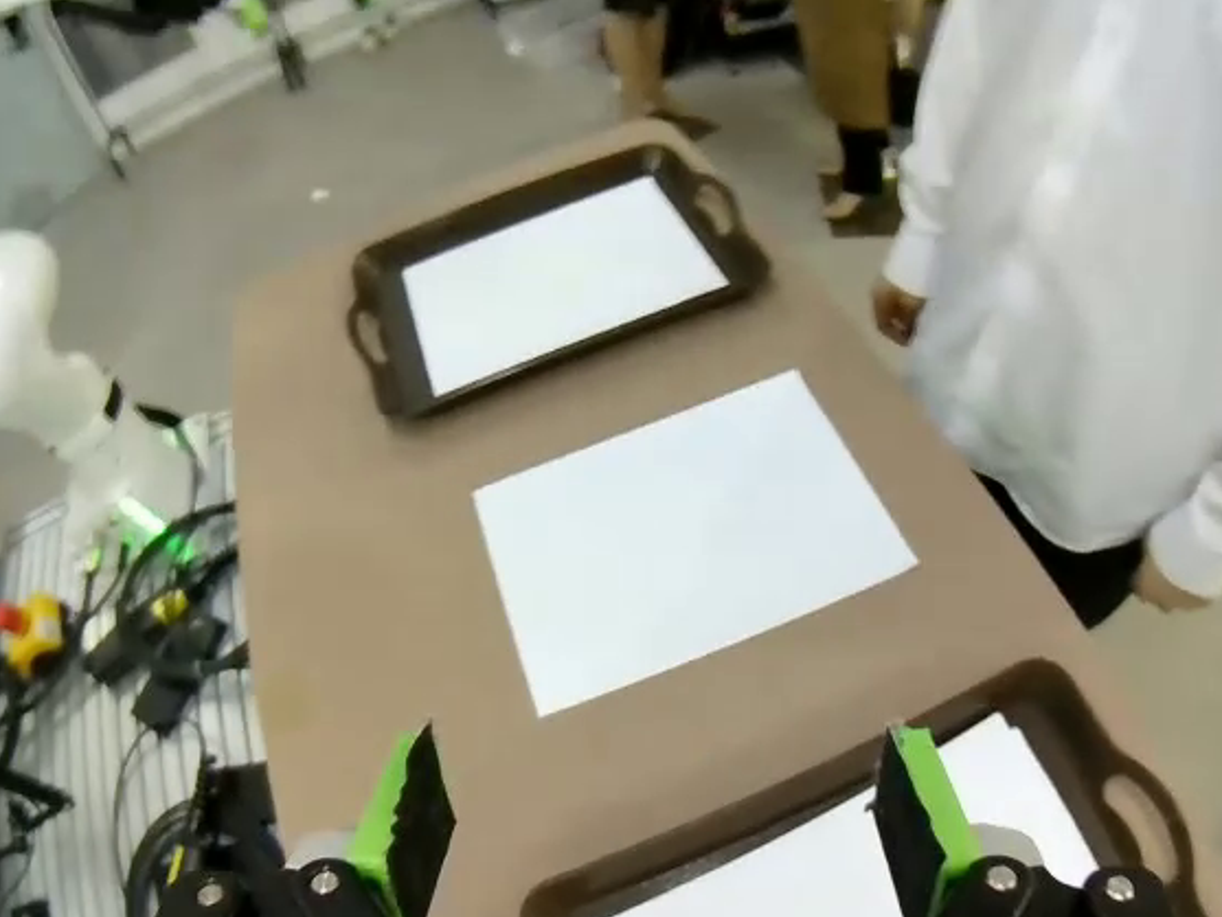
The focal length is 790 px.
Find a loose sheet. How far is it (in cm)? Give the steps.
Location: (694, 536)
Opposite edges: (502, 606), (861, 470)
Span in pixels = sqrt((861 - 502)^2 + (606 - 470)^2) = 384 px
True span: about 29.8 cm
Depth = focal length * true span / span in pixels = 790 * 29.8 / 384 = 61.3 cm
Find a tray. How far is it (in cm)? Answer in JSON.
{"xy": [674, 867], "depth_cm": 46.5}
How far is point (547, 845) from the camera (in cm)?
48.8
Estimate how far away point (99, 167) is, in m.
3.346
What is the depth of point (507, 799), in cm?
50.9
